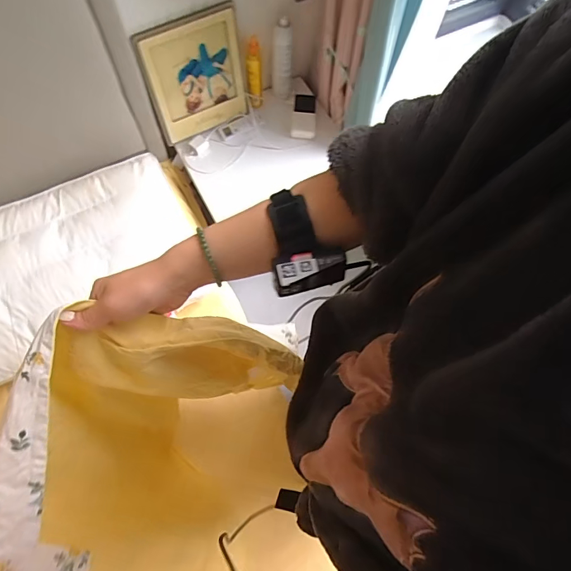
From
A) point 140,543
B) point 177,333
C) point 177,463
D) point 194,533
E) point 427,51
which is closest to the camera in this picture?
point 177,333

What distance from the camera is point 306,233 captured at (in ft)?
1.258

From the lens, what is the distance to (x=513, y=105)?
25.1 cm

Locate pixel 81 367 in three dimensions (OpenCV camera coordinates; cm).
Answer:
(-21.2, 8.6, 41.1)

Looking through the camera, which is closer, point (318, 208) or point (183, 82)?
point (318, 208)

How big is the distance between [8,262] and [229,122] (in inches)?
26.74

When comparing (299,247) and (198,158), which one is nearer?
(299,247)

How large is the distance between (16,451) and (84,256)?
0.641 metres

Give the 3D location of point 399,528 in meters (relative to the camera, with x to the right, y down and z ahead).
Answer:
(0.066, 0.143, 0.236)

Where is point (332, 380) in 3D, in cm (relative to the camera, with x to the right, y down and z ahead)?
(4.7, 9.8, 41.7)

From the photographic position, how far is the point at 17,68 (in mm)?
999

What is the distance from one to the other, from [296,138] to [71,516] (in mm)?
1049

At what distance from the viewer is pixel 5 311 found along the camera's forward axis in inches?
34.12

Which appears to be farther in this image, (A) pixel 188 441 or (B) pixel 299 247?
(A) pixel 188 441

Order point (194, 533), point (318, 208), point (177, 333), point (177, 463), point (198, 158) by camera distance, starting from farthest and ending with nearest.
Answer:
1. point (198, 158)
2. point (177, 463)
3. point (194, 533)
4. point (177, 333)
5. point (318, 208)

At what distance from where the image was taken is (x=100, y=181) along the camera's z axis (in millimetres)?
985

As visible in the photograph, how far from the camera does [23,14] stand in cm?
88.3

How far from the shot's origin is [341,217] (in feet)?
1.205

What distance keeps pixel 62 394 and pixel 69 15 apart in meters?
0.814

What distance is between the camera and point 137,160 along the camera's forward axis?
3.408 feet

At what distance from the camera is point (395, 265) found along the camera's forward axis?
32.7 centimetres

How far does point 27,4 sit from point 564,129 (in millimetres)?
1060

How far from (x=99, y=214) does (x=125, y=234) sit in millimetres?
80
